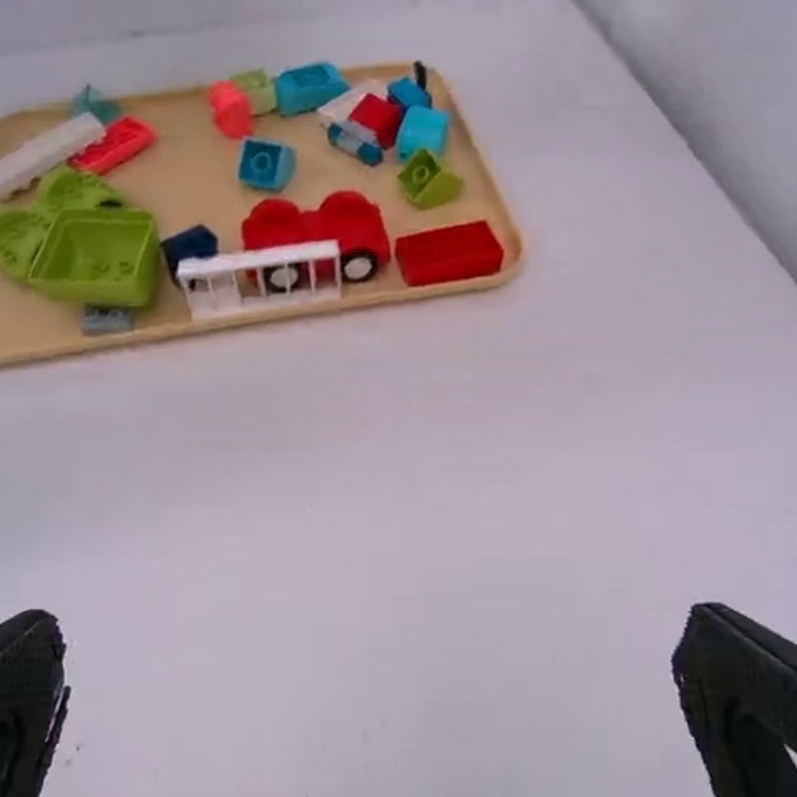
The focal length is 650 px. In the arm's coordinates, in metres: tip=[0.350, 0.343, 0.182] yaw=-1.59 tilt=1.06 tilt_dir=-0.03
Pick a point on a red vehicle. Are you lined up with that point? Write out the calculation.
Red vehicle: at (347, 220)
Going straight down, the gripper lands at: (373, 783)
Gap right in the image ~ -0.015 m
Gap up in the image ~ 0.320 m
Image right, in the arm's axes = (cos(yaw), sin(yaw)) = (cos(-1.59), sin(-1.59)) = (-0.019, -1.000)
Image up, in the arm's axes = (-sin(yaw), cos(yaw)) = (1.000, -0.019)
Move = gap right * image right + gap up * image up = -0.015 * (-0.019, -1.000) + 0.320 * (1.000, -0.019) = (0.320, 0.009) m
Goal = tip + move = (0.350, 0.343) + (0.320, 0.009) = (0.670, 0.352) m
Distance to move = sqrt(0.320**2 + 0.009**2) = 0.320 m
Lined up (within 0.02 m)? 0.320 >= 0.02, so no
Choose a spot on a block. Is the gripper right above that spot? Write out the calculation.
Block: at (266, 161)
Going straight down, the gripper lands at: (373, 783)
Gap right in the image ~ -0.077 m
Gap up in the image ~ 0.397 m
Image right, in the arm's axes = (cos(yaw), sin(yaw)) = (cos(-1.59), sin(-1.59)) = (-0.019, -1.000)
Image up, in the arm's axes = (-sin(yaw), cos(yaw)) = (1.000, -0.019)
Move = gap right * image right + gap up * image up = -0.077 * (-0.019, -1.000) + 0.397 * (1.000, -0.019) = (0.398, 0.069) m
Goal = tip + move = (0.350, 0.343) + (0.398, 0.069) = (0.748, 0.412) m
Distance to move = sqrt(0.398**2 + 0.069**2) = 0.404 m
Lined up (within 0.02 m)? 0.404 >= 0.02, so no
